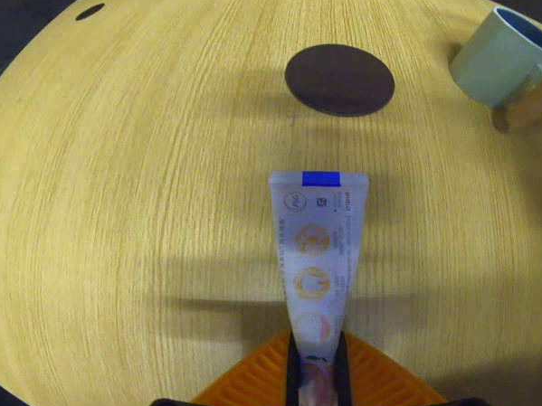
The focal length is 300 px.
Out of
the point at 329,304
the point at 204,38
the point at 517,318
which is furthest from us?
the point at 204,38

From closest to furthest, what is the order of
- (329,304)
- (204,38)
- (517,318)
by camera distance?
(329,304) < (517,318) < (204,38)

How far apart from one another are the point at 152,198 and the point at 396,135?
195 mm

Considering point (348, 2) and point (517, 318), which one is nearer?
point (517, 318)

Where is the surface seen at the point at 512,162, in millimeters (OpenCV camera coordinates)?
(218, -46, 195)

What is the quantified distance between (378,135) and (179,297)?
20.0 centimetres

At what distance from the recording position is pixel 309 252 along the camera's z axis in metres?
0.10

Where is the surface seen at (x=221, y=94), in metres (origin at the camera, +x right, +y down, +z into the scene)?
(-0.045, -0.103, 0.228)

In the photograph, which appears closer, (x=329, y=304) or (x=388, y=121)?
(x=329, y=304)

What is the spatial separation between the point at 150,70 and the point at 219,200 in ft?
0.59

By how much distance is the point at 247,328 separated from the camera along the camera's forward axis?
0.17 meters

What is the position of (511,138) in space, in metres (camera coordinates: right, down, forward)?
(0.229, -0.075, 0.203)

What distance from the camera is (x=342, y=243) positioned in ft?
0.33

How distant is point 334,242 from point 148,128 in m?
0.20

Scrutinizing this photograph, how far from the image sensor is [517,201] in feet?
0.60

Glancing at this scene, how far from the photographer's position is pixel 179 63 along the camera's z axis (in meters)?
0.25

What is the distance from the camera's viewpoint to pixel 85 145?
22.5 centimetres

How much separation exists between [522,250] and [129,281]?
0.31m

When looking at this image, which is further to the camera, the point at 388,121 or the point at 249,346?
the point at 388,121

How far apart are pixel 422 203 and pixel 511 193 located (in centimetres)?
9.7

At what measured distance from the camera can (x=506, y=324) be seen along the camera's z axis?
0.15m

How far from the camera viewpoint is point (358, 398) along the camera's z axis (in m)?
0.08

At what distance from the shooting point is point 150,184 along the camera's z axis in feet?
0.68
